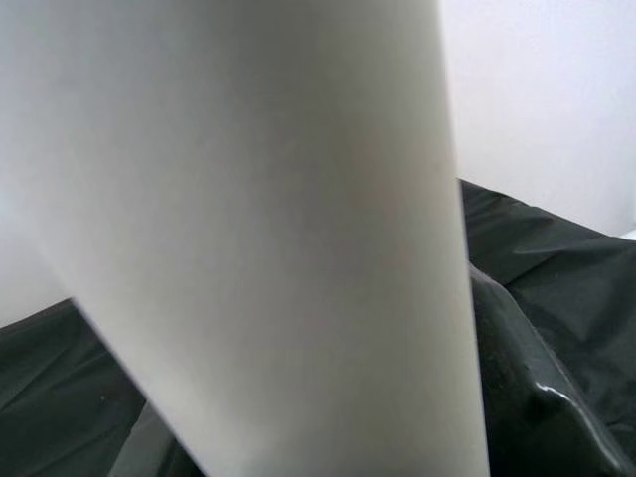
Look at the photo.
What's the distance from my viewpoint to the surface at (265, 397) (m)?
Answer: 0.060
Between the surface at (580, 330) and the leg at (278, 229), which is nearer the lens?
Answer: leg at (278, 229)
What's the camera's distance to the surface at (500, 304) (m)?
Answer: 0.070
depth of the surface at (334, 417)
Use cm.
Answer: 6.1
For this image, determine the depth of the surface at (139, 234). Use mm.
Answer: 51
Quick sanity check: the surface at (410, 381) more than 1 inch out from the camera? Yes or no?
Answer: Yes
